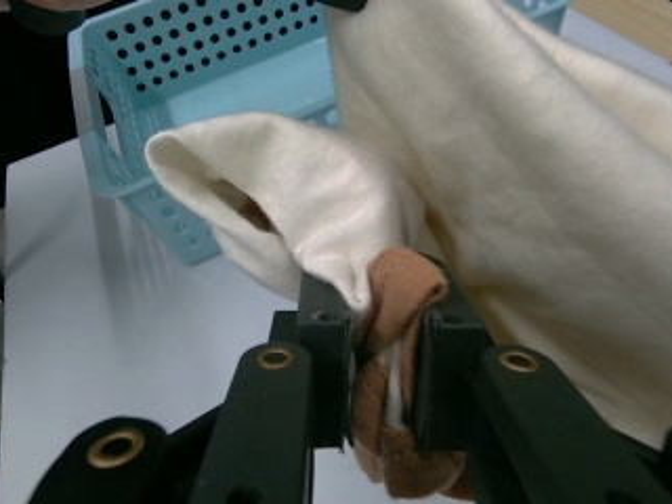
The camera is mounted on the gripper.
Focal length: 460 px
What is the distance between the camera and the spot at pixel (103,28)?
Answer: 349 millimetres
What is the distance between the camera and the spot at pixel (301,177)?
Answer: 97 millimetres
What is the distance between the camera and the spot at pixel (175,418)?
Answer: 241 millimetres
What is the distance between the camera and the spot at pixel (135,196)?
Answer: 234 millimetres
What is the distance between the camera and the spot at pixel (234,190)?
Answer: 110 millimetres
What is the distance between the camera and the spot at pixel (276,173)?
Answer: 98 millimetres
